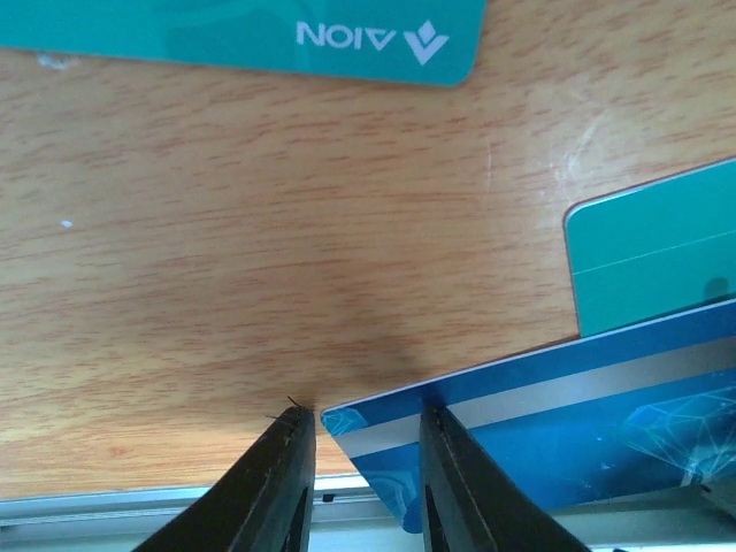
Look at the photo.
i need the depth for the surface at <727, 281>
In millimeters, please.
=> About 74 millimeters from the camera.
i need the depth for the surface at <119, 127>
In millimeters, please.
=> About 63 millimeters from the camera.
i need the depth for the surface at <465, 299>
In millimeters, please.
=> About 78 millimeters from the camera.
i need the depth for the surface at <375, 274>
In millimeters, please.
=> About 76 millimeters from the camera.
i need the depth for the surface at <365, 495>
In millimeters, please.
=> About 142 millimeters from the camera.
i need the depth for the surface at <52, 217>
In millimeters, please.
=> About 72 millimeters from the camera.
